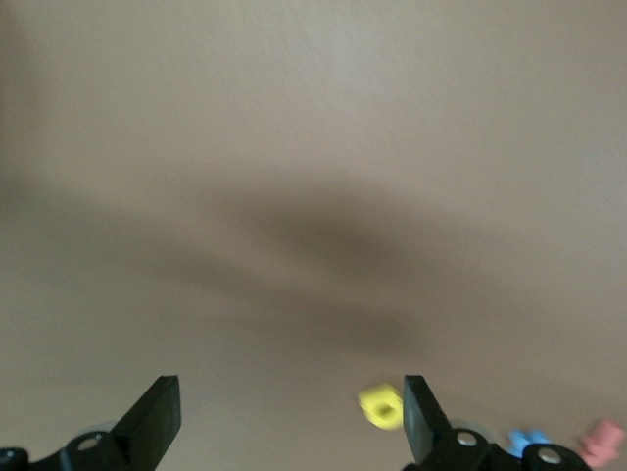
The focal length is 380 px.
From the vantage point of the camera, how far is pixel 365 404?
0.828 feet

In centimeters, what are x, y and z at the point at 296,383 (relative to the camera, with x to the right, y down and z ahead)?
(-1.3, 9.6, 25.3)

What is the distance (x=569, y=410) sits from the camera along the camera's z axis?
0.829 ft

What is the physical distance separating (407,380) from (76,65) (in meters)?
0.228

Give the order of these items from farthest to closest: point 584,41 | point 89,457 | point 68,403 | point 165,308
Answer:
point 68,403 > point 165,308 > point 584,41 > point 89,457

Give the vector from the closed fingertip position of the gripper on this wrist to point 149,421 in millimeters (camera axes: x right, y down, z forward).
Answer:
(-44, -3, -42)

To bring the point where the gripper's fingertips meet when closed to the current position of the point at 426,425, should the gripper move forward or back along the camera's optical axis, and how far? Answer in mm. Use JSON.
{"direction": "back", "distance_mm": 49}

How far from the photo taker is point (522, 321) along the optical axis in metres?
0.236

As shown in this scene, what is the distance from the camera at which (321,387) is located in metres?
0.253

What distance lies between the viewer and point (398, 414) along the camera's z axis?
254 millimetres

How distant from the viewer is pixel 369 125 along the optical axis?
0.207 metres

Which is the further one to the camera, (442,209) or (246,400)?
(246,400)

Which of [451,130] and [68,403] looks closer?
[451,130]

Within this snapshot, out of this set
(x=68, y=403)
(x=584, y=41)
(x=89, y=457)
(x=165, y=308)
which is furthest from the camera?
(x=68, y=403)

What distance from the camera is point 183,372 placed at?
0.830 feet

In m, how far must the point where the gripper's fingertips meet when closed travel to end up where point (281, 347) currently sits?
0.083

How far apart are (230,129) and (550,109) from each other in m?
0.173

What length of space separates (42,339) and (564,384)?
346mm

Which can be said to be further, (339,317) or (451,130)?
(339,317)

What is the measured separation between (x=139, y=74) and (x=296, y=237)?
0.123 meters

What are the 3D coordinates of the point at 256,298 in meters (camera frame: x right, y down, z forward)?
(-0.038, 0.037, 0.237)

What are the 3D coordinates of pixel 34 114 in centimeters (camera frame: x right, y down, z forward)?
(-15.7, -7.0, 21.0)

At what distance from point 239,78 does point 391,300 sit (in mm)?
155

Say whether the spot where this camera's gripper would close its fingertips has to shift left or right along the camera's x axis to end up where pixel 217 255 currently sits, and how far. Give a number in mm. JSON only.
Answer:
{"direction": "left", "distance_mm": 50}

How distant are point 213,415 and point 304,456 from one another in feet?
0.235

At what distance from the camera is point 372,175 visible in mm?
214

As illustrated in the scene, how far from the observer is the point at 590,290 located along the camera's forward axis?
22.9 cm
